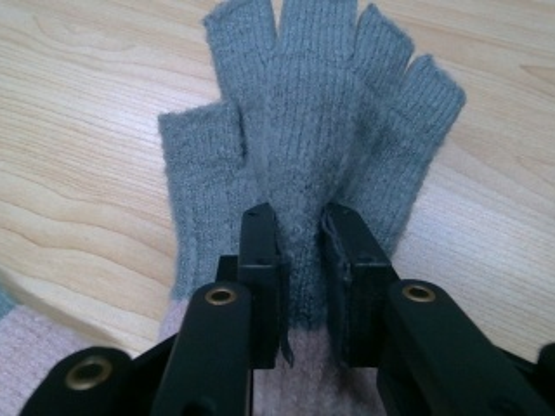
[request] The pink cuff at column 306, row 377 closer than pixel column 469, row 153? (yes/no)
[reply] yes
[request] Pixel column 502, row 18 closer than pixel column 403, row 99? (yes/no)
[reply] no
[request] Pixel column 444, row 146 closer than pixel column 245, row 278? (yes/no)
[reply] no
